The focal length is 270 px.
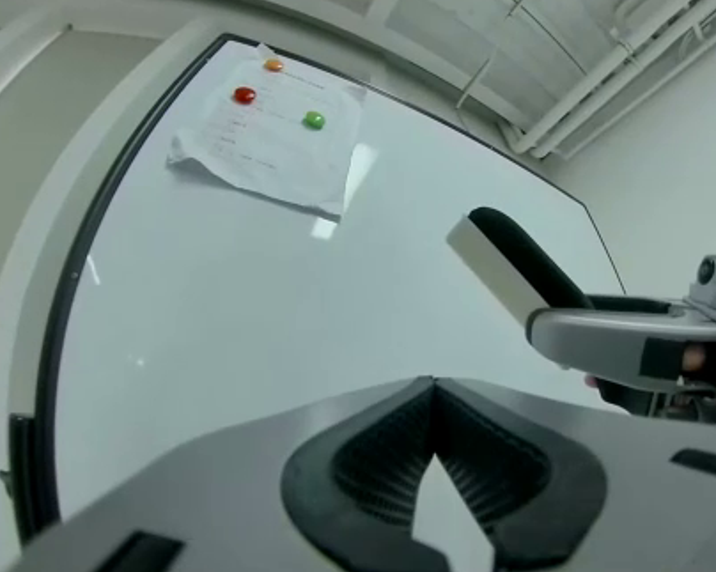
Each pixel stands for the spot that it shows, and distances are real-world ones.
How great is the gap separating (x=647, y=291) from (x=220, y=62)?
1956 mm

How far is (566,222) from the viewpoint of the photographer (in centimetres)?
59.3

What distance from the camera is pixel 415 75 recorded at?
4.334 feet

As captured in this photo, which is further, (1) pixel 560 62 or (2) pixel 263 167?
(1) pixel 560 62

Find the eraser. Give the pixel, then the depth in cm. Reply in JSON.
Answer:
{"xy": [520, 262], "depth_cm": 12.5}

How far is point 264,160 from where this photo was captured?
0.297m

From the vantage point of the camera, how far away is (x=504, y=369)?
1.004ft

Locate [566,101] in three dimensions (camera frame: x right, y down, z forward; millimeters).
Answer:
(1227, -1149, 1077)

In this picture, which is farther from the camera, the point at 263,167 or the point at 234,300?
the point at 263,167

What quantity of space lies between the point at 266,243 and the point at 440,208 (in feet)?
0.840

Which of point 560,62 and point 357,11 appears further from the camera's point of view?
point 560,62

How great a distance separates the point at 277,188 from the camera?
0.947 feet

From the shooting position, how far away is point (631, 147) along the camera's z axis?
995 millimetres

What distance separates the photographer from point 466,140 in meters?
0.520

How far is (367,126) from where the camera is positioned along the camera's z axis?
39.3 centimetres

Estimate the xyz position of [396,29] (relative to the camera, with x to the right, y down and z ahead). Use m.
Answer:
(0.115, -1.400, 1.084)

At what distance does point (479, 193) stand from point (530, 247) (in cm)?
38.0

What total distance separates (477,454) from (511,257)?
99mm
